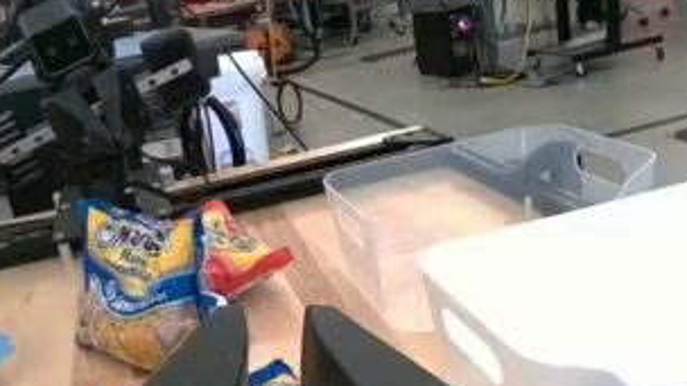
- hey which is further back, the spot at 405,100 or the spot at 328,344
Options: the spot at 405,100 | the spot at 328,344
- the spot at 405,100
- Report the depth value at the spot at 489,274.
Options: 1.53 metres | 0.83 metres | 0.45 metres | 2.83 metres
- 0.45 metres
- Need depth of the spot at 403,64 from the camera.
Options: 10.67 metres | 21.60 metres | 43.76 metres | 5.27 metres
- 5.27 metres
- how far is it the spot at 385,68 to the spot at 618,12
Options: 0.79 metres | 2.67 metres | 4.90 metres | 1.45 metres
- 1.45 metres
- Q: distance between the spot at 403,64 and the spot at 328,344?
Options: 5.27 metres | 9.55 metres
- 5.27 metres
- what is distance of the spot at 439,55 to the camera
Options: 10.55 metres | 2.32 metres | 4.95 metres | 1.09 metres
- 4.95 metres
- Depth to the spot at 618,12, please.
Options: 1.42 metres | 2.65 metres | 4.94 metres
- 4.94 metres
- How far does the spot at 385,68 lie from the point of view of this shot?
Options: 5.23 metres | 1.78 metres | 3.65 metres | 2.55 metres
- 5.23 metres
